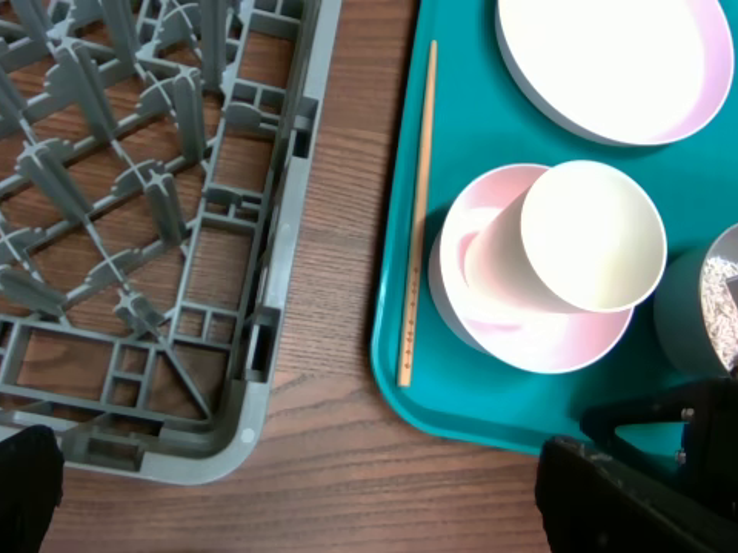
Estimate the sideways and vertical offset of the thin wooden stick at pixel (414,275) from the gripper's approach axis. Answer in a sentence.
The sideways and vertical offset from the gripper's axis to the thin wooden stick at pixel (414,275) is 0.070 m to the right and 0.063 m down.
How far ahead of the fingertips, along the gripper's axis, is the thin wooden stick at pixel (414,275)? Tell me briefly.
0.209 m in the pointing direction.
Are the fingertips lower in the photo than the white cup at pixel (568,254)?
Yes.
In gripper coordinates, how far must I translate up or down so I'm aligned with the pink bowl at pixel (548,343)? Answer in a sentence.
The TCP, moving up or down in the end effector's frame to center on the pink bowl at pixel (548,343), needs to go 0.086 m down.
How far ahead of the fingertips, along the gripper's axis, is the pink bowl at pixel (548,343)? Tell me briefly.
0.168 m in the pointing direction.
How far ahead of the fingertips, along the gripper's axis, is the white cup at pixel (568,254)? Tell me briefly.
0.146 m in the pointing direction.
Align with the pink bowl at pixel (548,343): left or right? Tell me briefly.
Looks like right.
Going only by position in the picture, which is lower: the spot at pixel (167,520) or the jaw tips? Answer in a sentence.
In the picture, the spot at pixel (167,520) appears lower than the jaw tips.
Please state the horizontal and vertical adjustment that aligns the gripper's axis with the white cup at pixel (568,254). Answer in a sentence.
The alignment correction needed for the white cup at pixel (568,254) in the end effector's frame is 0.126 m to the right and 0.021 m down.
